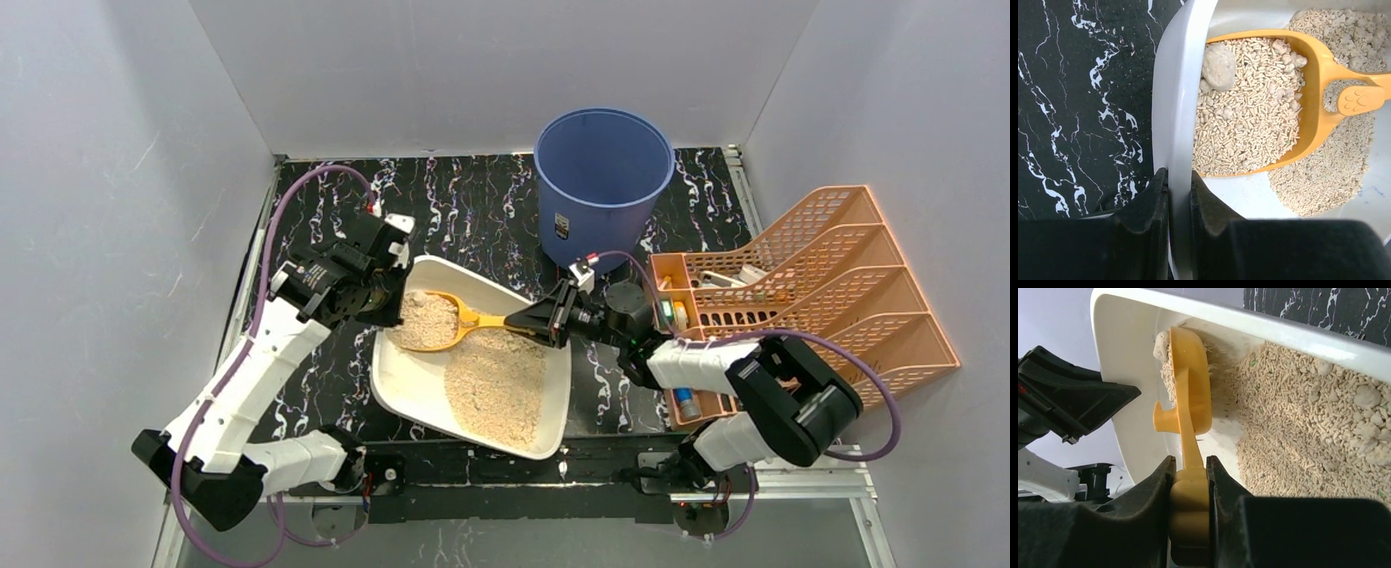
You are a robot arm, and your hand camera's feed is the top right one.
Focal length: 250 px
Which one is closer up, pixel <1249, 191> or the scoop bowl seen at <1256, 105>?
the scoop bowl seen at <1256, 105>
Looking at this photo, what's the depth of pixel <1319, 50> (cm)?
about 19.6 cm
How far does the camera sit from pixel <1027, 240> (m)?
about 0.030 m
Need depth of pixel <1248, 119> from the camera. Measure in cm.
about 23.1 cm
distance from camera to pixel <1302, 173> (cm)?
about 29.7 cm
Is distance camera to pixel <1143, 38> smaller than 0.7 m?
yes
